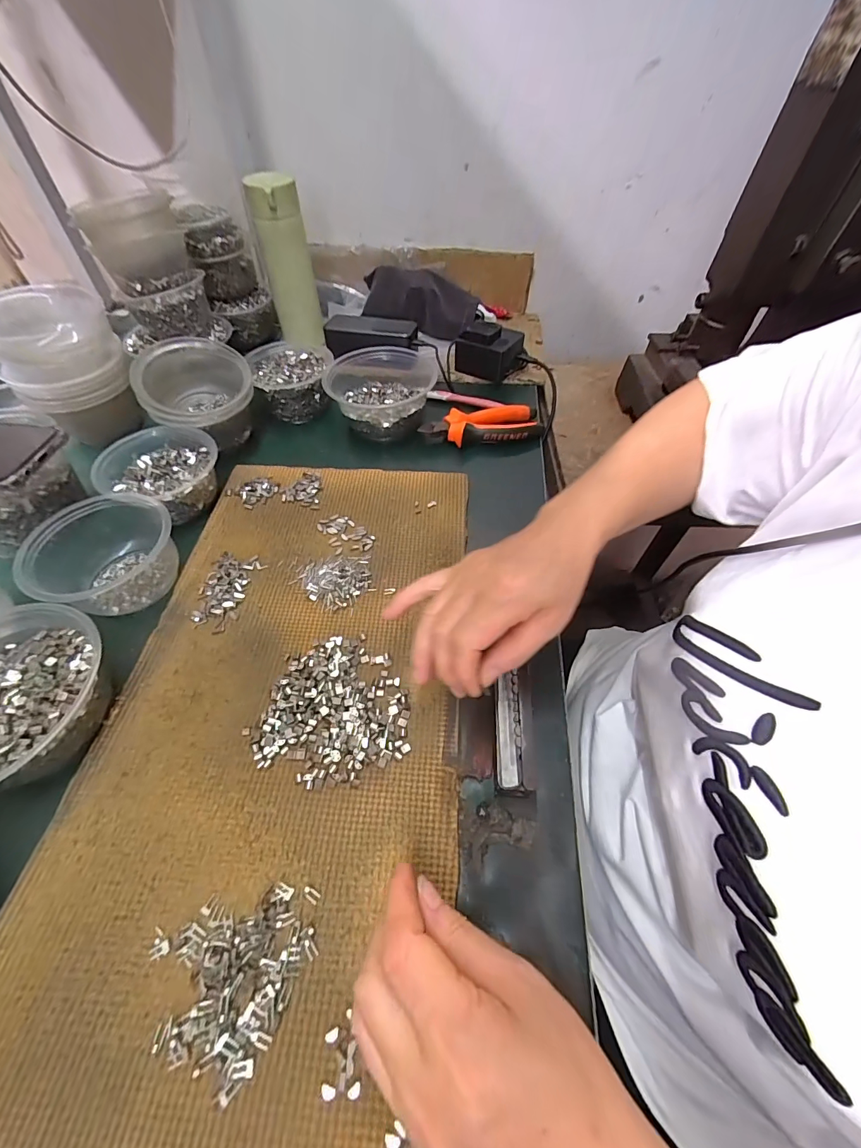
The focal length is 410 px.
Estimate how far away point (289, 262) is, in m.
0.585
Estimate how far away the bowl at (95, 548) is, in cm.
37.0
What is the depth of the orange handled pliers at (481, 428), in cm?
52.2
